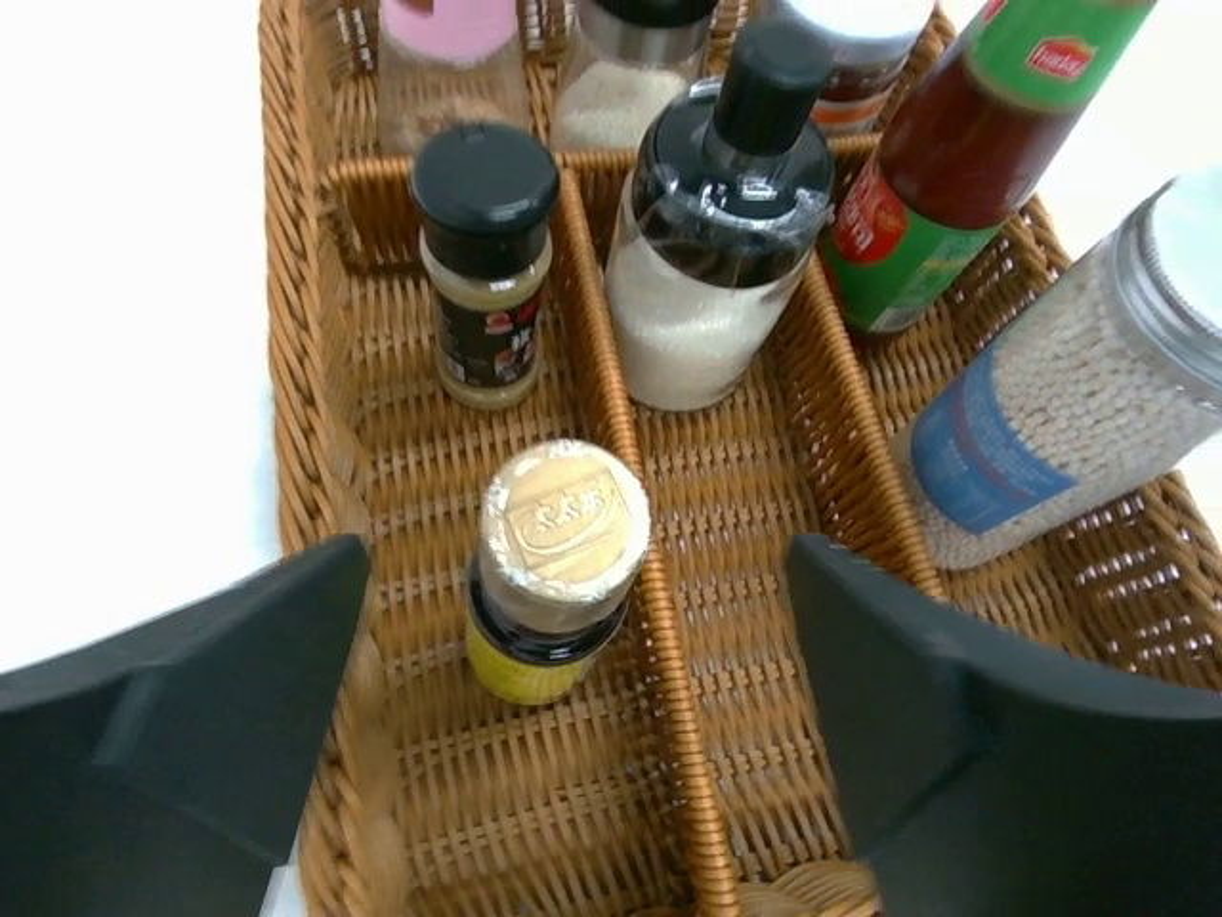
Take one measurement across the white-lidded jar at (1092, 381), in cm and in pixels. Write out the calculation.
Real size ≈ 5.5 cm
Edges: (1029, 310), (1170, 468)
Size in the image = √((1170 − 1029)² + (468 − 310)²) = 212 px
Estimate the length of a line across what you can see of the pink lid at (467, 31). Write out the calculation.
Real size ≈ 4.5 cm
Edges: (386, 31), (516, 31)
Size in the image = 516 − 386 = 130 px
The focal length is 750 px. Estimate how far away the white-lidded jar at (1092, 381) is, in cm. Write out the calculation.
Depth = focal length × real size ÷ size in the image = 750 × 5.5 ÷ 212 = 19.5 cm
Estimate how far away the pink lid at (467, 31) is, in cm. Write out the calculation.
Depth = focal length × real size ÷ size in the image = 750 × 4.5 ÷ 130 = 26.0 cm
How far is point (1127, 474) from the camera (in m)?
0.201
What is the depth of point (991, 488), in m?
0.229
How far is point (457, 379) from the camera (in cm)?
27.6
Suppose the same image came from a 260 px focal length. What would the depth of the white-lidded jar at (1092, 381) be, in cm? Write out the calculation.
Depth = focal length × real size ÷ size in the image = 260 × 5.5 ÷ 212 = 6.7 cm
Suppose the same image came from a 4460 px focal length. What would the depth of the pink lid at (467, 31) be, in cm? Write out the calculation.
Depth = focal length × real size ÷ size in the image = 4460 × 4.5 ÷ 130 = 154.4 cm
